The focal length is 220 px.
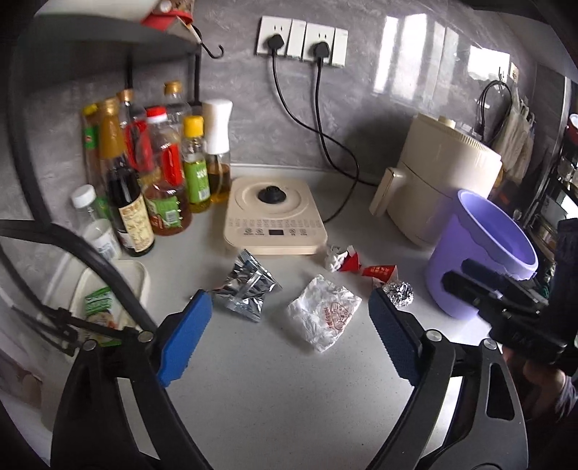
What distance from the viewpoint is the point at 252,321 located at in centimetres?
26.5

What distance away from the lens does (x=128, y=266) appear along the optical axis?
27.3 centimetres

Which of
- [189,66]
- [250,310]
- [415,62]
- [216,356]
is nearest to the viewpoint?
[216,356]

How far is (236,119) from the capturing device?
415 millimetres

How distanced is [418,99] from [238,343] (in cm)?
62.3

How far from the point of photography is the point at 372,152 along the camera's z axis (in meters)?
0.500

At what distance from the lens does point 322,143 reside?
471mm

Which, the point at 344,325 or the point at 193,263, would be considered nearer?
the point at 344,325

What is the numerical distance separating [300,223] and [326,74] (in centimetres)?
31.6

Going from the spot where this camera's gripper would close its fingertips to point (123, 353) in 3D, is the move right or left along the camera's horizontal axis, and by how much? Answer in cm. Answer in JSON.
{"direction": "left", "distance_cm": 6.0}

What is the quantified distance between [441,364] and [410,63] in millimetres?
574

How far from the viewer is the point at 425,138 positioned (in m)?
0.340

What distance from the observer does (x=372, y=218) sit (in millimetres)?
476

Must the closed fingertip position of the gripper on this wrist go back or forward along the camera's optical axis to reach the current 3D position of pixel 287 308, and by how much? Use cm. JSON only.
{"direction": "forward", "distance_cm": 13.0}

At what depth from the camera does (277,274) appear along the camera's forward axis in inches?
12.98

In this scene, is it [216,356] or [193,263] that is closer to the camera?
[216,356]

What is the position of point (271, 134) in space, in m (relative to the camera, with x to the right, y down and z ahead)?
(-0.037, -0.214, 0.449)

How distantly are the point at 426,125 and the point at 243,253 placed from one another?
40.6 centimetres

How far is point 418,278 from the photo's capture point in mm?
354

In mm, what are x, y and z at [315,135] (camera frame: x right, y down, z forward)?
(61, -217, 462)

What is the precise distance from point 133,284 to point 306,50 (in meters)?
0.502

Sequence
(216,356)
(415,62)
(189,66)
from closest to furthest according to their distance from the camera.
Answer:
1. (216,356)
2. (189,66)
3. (415,62)

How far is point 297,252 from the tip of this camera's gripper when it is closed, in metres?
0.217

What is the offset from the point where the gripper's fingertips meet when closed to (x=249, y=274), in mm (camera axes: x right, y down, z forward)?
(-50, 19, 148)

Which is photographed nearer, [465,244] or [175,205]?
[465,244]

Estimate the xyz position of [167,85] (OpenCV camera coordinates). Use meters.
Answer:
(-0.210, -0.255, 0.280)

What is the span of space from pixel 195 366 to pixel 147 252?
209 millimetres
